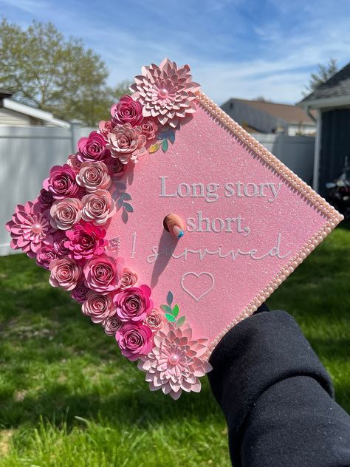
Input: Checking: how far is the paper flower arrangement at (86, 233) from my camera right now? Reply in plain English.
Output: The depth at the paper flower arrangement at (86, 233) is 74.7 centimetres.
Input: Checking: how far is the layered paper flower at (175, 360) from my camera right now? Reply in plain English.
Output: The depth at the layered paper flower at (175, 360) is 72.1 centimetres.
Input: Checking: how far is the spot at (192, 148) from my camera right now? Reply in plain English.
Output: The depth at the spot at (192, 148) is 74.9 centimetres.
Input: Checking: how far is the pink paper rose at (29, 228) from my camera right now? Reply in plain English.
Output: The depth at the pink paper rose at (29, 228) is 76.6 centimetres.
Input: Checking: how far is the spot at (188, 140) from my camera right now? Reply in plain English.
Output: The depth at the spot at (188, 140) is 75.3 centimetres.
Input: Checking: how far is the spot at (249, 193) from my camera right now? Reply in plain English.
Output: The depth at the spot at (249, 193) is 73.7 centimetres.
